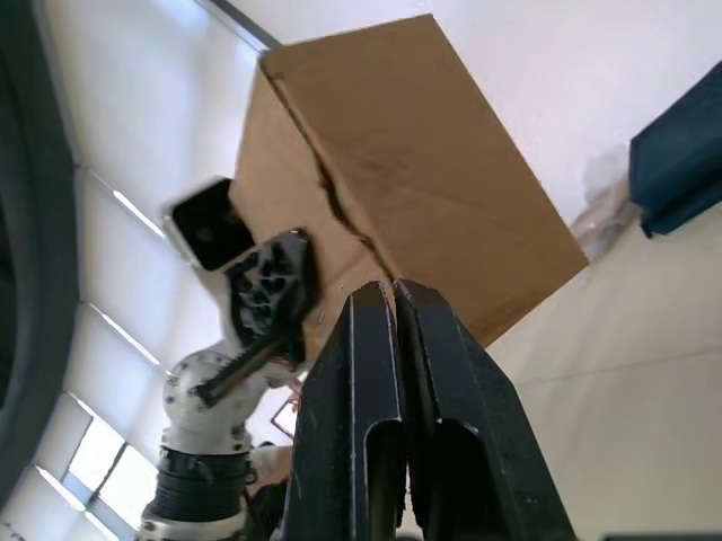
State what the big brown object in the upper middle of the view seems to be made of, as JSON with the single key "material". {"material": "cardboard"}
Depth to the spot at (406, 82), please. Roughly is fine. approximately 137 mm
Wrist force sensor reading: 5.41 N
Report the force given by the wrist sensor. 5.41 N
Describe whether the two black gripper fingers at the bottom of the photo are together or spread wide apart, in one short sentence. The two black fingers are close together.
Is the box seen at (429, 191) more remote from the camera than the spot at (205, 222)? no
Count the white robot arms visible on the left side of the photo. One robot arm
